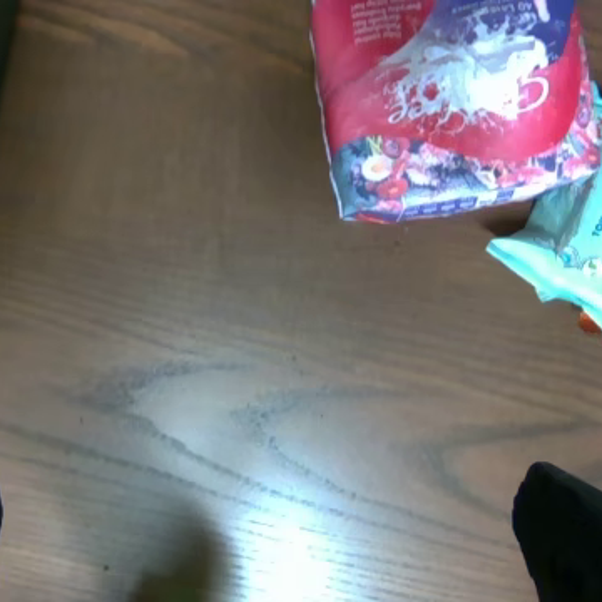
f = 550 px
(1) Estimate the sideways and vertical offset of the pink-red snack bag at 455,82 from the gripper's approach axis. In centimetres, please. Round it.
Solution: The in-plane displacement from the gripper axis to the pink-red snack bag at 455,82 amounts to 10 centimetres right and 5 centimetres up.
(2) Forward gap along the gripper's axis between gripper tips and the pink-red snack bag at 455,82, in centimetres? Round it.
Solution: For the fingertips to be even with the pink-red snack bag at 455,82, the arm must advance 21 centimetres.
